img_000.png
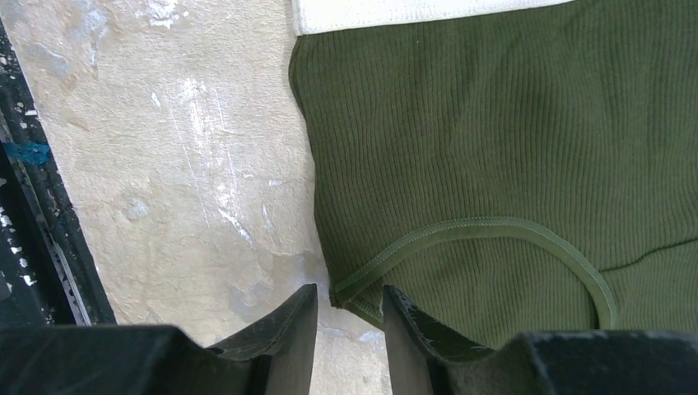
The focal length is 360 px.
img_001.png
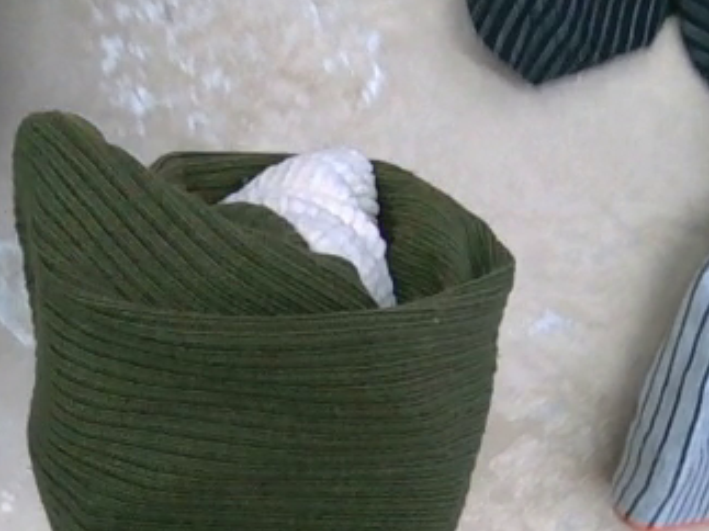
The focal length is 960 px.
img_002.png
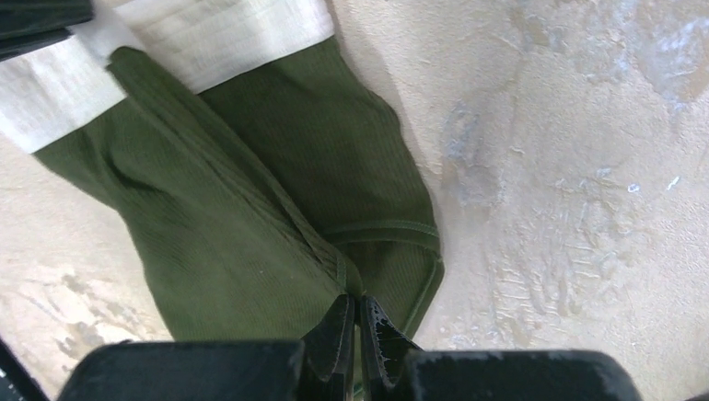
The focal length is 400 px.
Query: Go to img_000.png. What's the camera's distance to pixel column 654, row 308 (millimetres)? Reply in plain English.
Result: Along the camera's viewing axis, pixel column 654, row 308 is 184 millimeters out.
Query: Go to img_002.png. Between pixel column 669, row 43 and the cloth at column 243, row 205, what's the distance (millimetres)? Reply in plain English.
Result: The distance from pixel column 669, row 43 to the cloth at column 243, row 205 is 167 millimeters.
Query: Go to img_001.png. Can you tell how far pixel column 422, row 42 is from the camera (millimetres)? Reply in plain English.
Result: Relative to the camera, pixel column 422, row 42 sits at a depth of 275 millimeters.
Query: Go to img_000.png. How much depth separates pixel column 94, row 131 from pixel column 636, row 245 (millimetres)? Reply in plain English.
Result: Compared with pixel column 94, row 131, pixel column 636, row 245 is farther from the lens by 38 millimeters.
